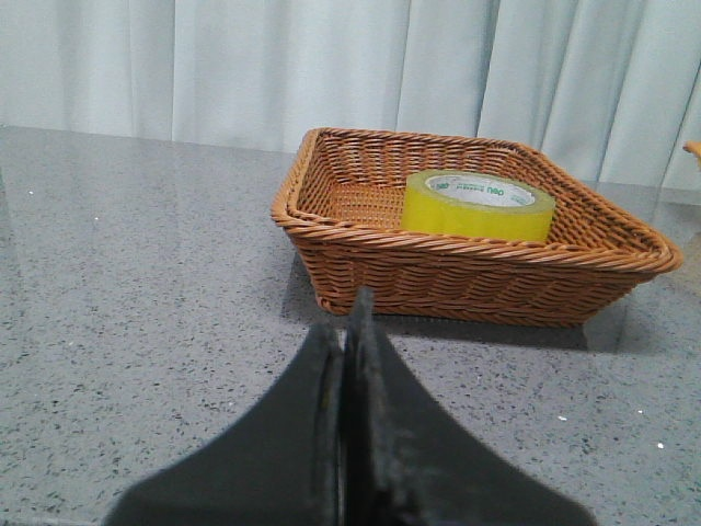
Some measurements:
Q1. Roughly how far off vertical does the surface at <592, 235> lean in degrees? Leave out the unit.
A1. 24

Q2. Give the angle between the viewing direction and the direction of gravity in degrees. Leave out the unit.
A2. 67

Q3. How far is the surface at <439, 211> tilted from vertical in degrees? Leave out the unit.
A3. 4

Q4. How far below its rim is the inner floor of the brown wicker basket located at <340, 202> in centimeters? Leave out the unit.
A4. 6

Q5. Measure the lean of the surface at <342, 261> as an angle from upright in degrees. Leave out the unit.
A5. 27

